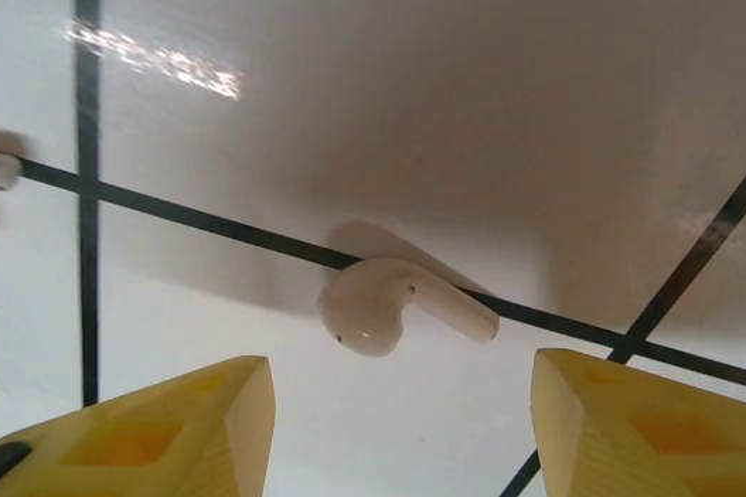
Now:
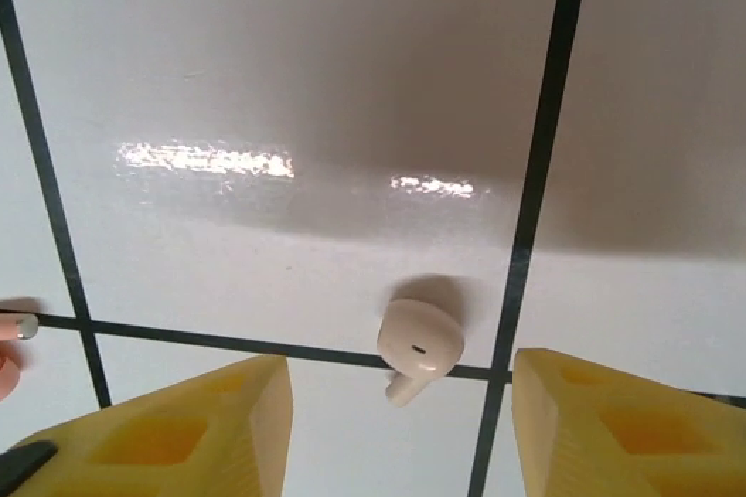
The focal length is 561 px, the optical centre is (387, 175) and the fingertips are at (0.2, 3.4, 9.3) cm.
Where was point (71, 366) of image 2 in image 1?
[53, 240]
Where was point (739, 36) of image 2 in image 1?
out of view
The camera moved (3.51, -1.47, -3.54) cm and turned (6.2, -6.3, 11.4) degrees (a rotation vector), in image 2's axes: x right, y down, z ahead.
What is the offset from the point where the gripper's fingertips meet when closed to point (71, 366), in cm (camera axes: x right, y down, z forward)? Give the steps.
Match in image 1: (53, 240)
Lens distortion: small
Without the rotation = (53, 240) rotated by (-6.2, 6.3, -11.4) degrees = (149, 354)
Disparity in x = 149 − 71 = 78 px
Pixels from centre = 149 − 387 = -238 px
Depth = (focal length × move right − pixels from centre × move ahead) / disparity = (561 × 3.51 − (-238) × (-3.54)) / 78 = (1969.11 − 842.52) / 78 = 1126.59 / 78 = 14.4 cm
Right of the camera = (x − centre x) × depth / focal length = (71 − 387) × 14.4 / 561 = -8.1 cm
Down from the camera = (y − centre y) × depth / focal length = (366 − 175) × 14.4 / 561 = 4.9 cm
From the fingertips = (right, down, depth) − fingertips = (-8.1, 4.9, 14.4) − (0.2, 3.4, 9.3) = (-8.3, 1.5, 5.1) cm
Would the fingertips close on that exact spot? no
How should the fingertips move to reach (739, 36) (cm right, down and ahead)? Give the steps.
Match in image 1: out of view, so can't triangulate
Estimated depth ≈ 9.0 cm
Right of the camera = (x − centre x) × depth / focal length = (739 − 387) × 9.0 / 561 = 5.6 cm
Down from the camera = (y − centre y) × depth / focal length = (36 − 175) × 9.0 / 561 = -2.2 cm
From the fingertips = (right, down, depth) − fingertips = (5.6, -2.2, 9.0) − (0.2, 3.4, 9.3) = (5.4, -5.6, -0.3) cm
Would the fingertips close on that exact spot? no
